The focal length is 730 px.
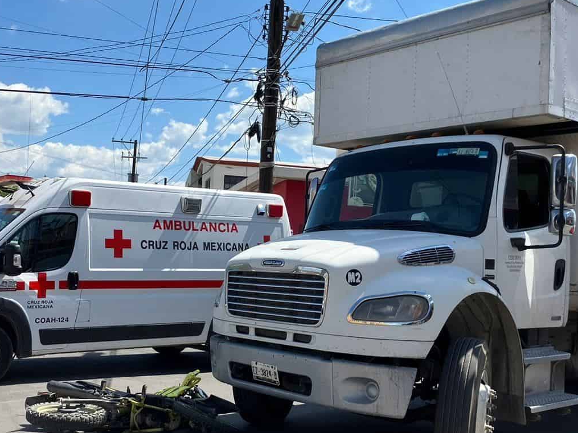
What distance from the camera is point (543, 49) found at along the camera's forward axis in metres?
6.18

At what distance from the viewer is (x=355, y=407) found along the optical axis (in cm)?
509

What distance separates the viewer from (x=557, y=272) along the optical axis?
21.4 ft

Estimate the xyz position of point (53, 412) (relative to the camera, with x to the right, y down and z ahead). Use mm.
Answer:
(-1927, 1610, 5864)

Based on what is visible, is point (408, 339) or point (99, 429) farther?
point (99, 429)

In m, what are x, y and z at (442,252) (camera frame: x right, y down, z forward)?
(1.14, 0.27, 5.53)

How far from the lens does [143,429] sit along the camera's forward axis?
6220 mm

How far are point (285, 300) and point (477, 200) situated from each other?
1.79 meters

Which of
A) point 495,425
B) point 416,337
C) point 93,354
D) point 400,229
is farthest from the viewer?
point 93,354

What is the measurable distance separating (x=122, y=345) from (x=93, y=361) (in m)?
1.70

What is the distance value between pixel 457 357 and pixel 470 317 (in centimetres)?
55

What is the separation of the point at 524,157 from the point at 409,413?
2.36m

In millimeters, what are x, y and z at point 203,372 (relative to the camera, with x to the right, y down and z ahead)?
(-1215, 2211, 10229)

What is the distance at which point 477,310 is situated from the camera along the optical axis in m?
5.75

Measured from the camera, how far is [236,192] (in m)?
10.3

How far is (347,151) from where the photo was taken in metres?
7.38

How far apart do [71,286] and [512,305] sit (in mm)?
5331

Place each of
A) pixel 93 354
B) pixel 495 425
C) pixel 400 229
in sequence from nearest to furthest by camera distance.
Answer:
pixel 400 229 → pixel 495 425 → pixel 93 354

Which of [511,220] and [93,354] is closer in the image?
[511,220]

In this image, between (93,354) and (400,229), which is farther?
(93,354)

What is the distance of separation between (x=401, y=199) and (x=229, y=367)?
6.68 ft

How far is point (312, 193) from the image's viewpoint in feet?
24.4

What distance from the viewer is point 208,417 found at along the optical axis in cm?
630
